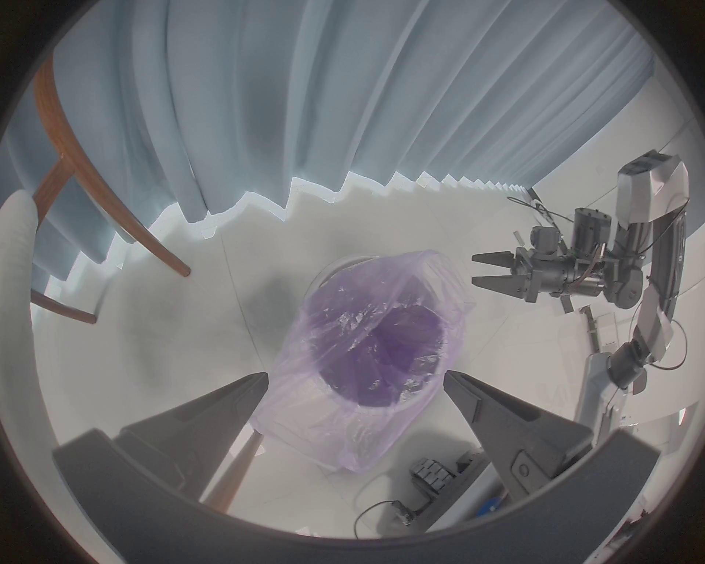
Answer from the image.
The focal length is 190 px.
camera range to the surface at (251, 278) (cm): 45
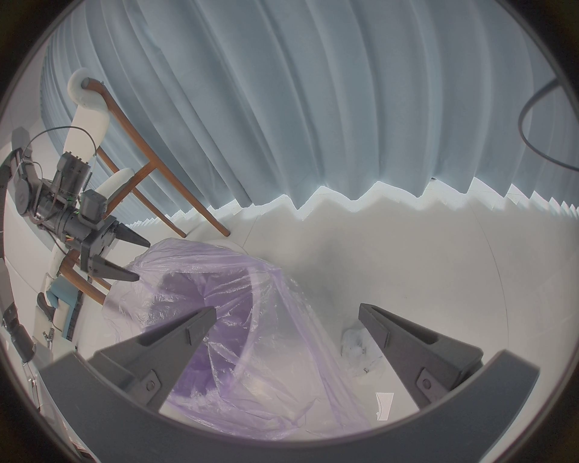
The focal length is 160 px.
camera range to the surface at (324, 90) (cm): 28
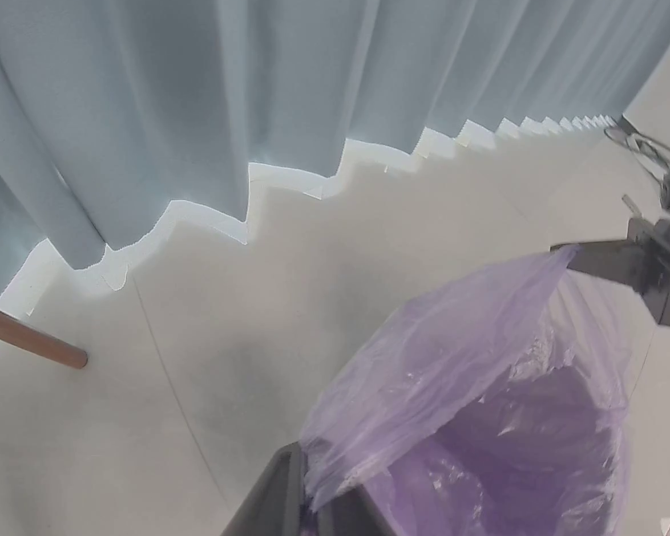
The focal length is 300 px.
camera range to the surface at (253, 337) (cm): 39
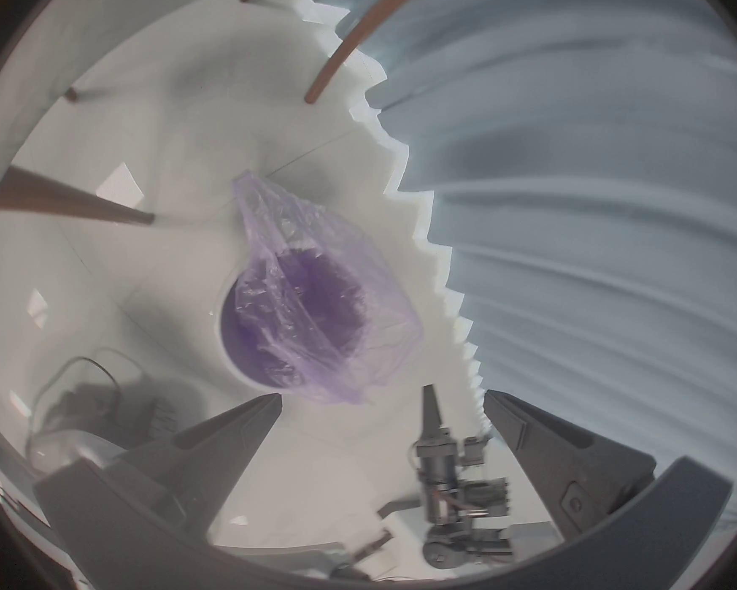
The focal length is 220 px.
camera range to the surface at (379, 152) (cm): 52
